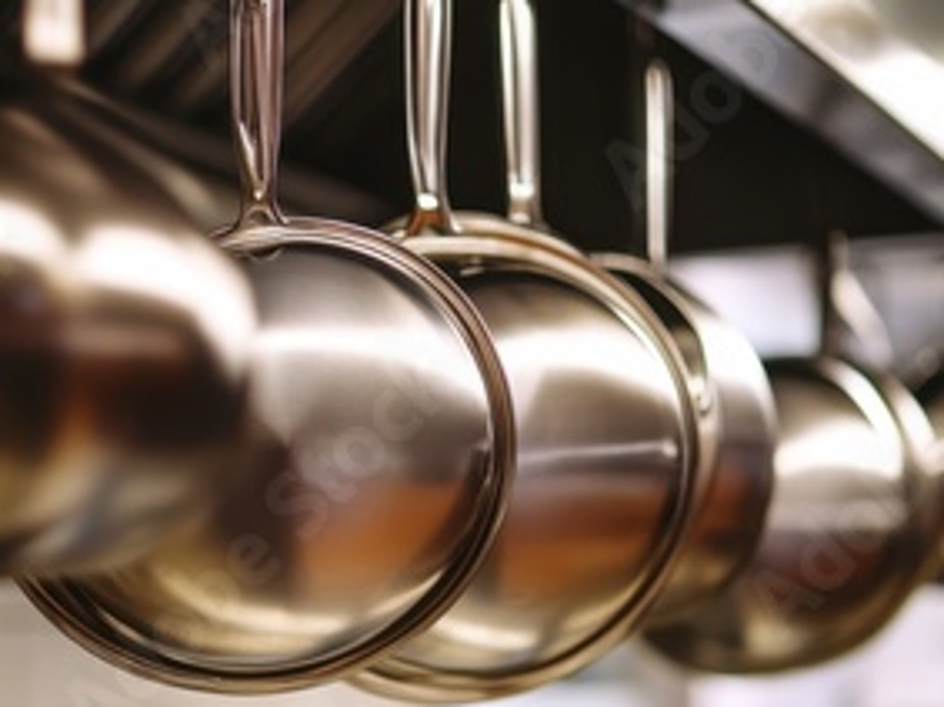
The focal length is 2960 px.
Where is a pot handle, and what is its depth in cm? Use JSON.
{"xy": [658, 161], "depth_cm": 193.5}
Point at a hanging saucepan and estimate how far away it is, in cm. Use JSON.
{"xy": [715, 388], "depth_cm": 168.5}
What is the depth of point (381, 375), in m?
1.373
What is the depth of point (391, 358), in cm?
137.8
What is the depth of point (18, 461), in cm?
112.5
